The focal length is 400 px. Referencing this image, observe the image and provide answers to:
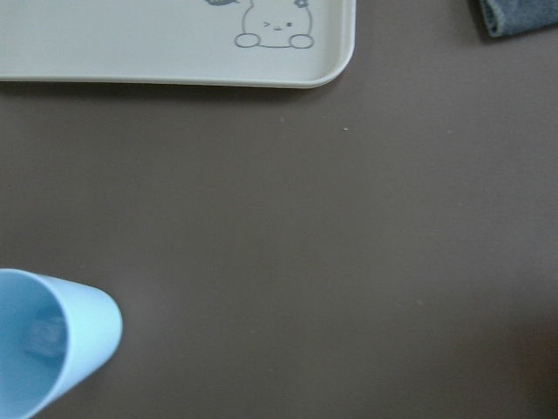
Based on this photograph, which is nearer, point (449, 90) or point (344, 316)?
point (344, 316)

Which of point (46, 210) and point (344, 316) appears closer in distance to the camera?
point (344, 316)

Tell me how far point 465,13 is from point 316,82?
131 mm

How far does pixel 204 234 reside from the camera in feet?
0.928

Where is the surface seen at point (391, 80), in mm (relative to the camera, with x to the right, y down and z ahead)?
(82, -94, 299)

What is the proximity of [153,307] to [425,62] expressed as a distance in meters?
0.263

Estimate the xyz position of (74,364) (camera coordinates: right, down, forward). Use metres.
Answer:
(-0.100, 0.076, 0.197)

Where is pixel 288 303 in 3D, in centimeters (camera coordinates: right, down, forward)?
(0.6, 6.4, 27.2)

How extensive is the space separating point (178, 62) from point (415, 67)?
0.584 feet

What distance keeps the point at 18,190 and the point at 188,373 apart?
0.180 m

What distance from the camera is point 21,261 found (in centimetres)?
28.4

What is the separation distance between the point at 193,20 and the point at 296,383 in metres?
0.276

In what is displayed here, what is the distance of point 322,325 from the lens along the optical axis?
10.60 inches

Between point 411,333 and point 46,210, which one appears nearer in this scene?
point 411,333

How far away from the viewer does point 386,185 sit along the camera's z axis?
11.21 inches

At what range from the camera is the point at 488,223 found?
277 millimetres

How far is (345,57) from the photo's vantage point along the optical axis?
29.2 cm

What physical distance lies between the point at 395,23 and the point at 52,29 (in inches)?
10.49

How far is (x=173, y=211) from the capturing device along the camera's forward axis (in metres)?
0.287

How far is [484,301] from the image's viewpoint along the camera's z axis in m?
0.268

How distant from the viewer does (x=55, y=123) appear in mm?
302
